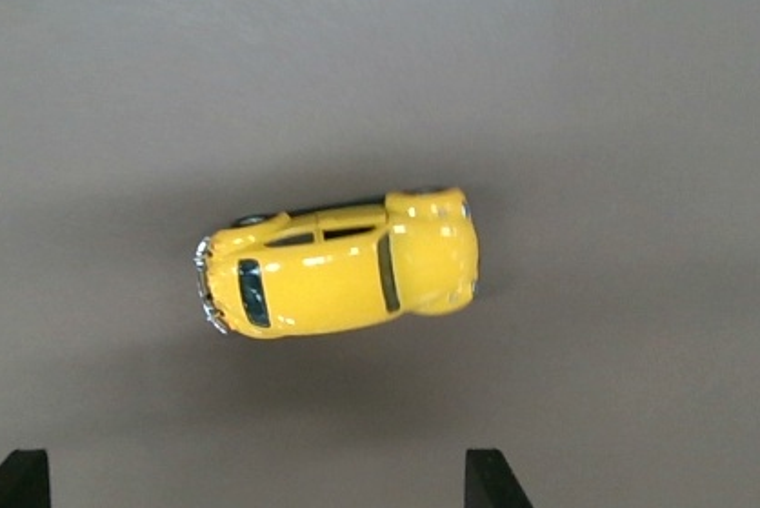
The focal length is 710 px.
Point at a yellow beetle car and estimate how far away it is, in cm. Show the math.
Location: (368, 261)
Edge pixels: (328, 206), (348, 328)
Apparent span = sqrt((348 - 328)^2 + (328 - 206)^2) = 124 px
Real span ≈ 4.7 cm
Distance from the camera = focal length * real span / apparent span = 710 * 4.7 / 124 = 26.9 cm
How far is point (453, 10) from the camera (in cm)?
26.7
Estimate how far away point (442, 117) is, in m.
0.275
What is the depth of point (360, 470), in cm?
30.3
